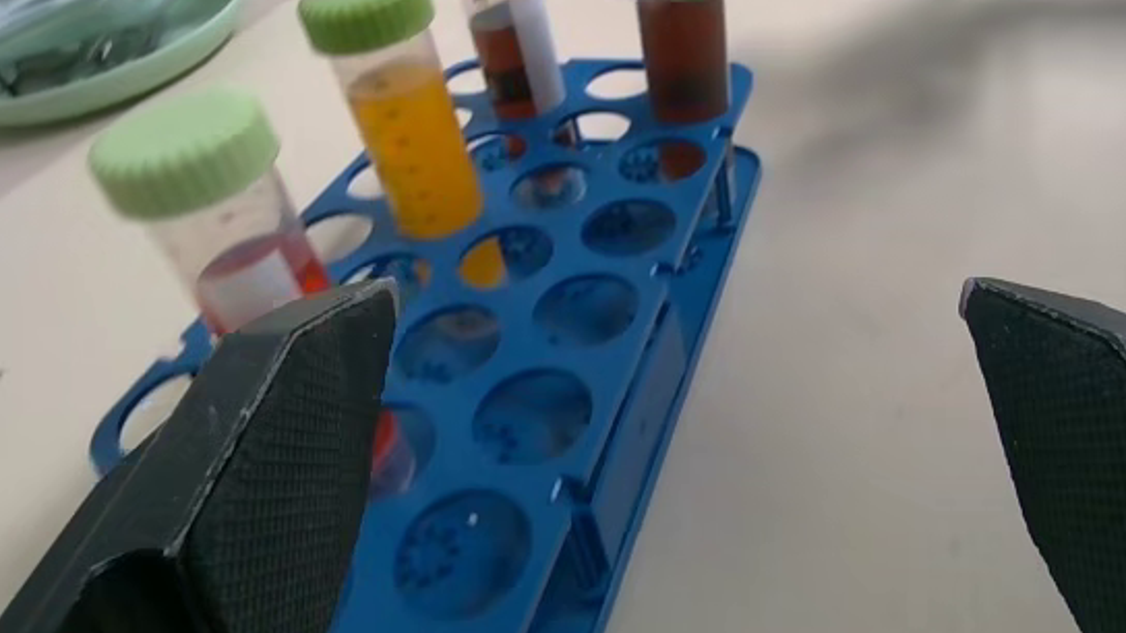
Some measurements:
The width of the green cap near (187, 152) is 3cm.
Looking through the camera, the green cap near (187, 152) is about 15cm away.
